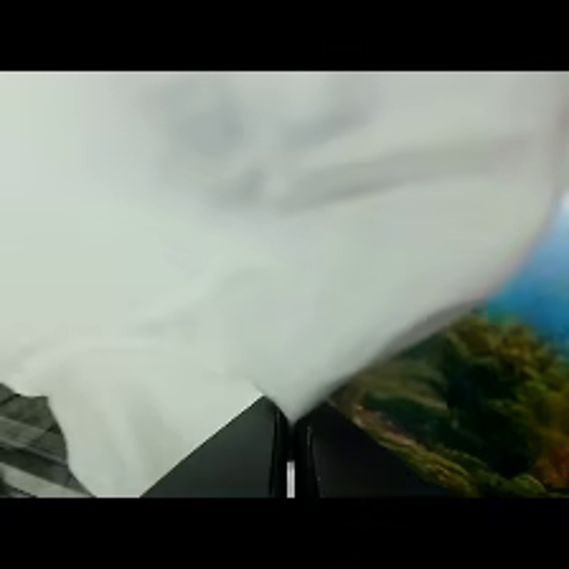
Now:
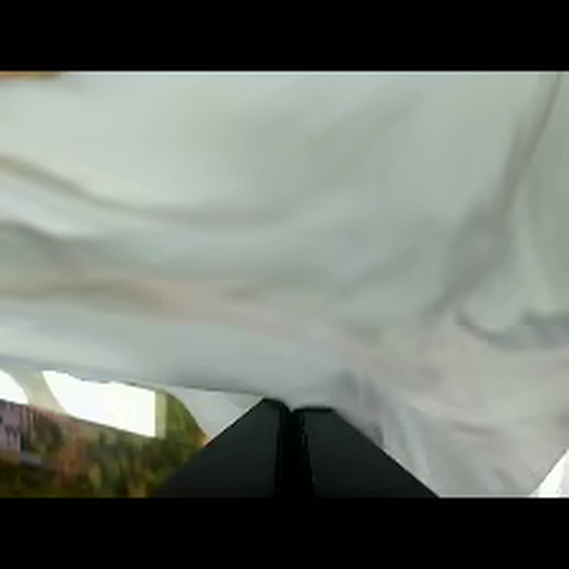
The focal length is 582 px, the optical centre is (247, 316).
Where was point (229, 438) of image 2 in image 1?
on the gripper
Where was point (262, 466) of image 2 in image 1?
on the gripper
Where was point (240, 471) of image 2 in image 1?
on the gripper
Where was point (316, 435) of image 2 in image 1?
on the gripper
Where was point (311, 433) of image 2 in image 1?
on the gripper
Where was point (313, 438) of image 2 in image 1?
on the gripper
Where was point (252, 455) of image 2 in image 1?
on the gripper
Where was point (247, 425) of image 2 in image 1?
on the gripper
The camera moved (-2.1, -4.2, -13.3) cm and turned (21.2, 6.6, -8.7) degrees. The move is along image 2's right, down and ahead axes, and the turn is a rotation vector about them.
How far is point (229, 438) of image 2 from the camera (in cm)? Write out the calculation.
Match in image 1: it moves with the camera, so can't triangulate
Depth by eye ≈ 12.7 cm
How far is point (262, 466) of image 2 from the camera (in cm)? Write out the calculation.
Match in image 1: it moves with the camera, so can't triangulate
Depth by eye ≈ 11.8 cm
